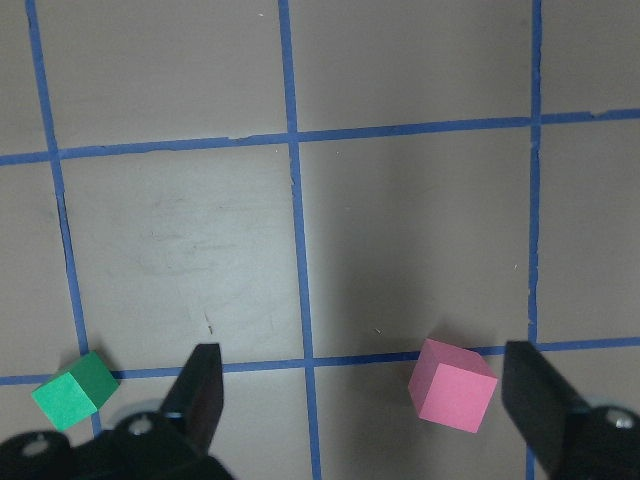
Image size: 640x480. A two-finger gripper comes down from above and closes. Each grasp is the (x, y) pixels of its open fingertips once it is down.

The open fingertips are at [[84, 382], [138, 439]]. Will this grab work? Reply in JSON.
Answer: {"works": false, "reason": "finger_hits_object"}

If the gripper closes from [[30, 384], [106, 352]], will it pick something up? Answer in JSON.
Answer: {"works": true}

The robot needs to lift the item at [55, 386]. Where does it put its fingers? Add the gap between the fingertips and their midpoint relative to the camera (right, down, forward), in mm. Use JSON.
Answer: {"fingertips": [[60, 355], [103, 413]], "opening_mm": 76, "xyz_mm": [-257, 153, 487]}

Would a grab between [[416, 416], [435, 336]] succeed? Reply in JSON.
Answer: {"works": true}

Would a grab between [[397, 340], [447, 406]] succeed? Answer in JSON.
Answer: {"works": false, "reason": "finger_hits_object"}

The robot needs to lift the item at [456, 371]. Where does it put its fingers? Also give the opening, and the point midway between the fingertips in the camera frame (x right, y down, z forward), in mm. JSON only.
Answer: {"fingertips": [[413, 408], [485, 356]], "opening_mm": 90, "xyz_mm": [122, 146, 471]}

